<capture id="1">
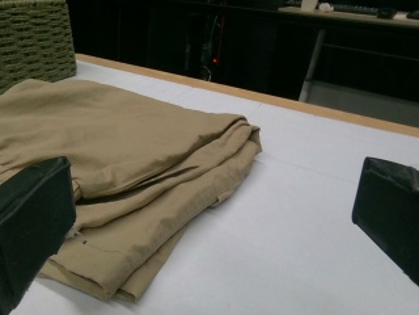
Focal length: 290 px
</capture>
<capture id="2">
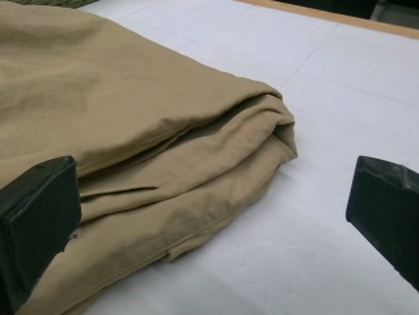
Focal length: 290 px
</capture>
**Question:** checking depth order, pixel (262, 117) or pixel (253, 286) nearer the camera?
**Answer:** pixel (253, 286)

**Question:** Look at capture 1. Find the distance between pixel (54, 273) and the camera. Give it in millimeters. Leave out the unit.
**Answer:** 169

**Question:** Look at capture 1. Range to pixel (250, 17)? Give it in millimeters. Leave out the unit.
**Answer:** 1060

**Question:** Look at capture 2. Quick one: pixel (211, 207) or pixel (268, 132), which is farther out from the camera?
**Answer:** pixel (268, 132)

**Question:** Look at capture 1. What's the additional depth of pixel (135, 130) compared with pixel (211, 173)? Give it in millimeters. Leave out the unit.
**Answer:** 54

